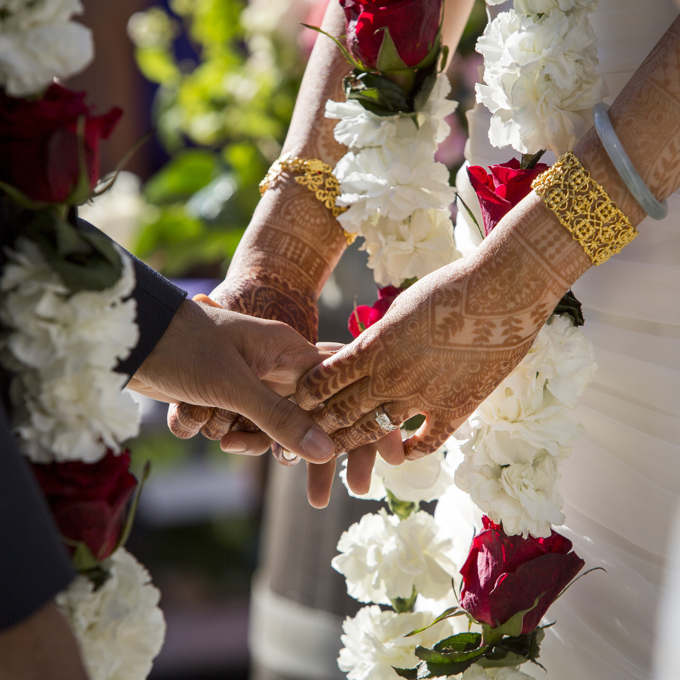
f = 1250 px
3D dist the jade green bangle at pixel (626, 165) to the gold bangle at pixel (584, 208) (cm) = 3.2
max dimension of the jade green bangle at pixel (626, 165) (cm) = 6.8
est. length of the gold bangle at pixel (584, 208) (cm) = 5.8
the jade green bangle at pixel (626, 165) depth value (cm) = 65.4
